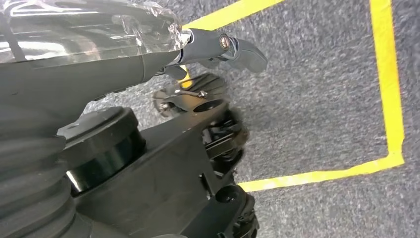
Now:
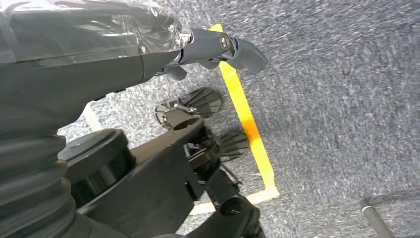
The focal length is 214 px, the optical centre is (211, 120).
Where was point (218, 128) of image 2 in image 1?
hidden
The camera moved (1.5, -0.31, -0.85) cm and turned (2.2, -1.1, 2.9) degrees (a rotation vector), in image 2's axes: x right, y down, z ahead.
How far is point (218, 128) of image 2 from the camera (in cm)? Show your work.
Same point in image 1: hidden, so can't triangulate
Estimated depth ≈ 51.8 cm
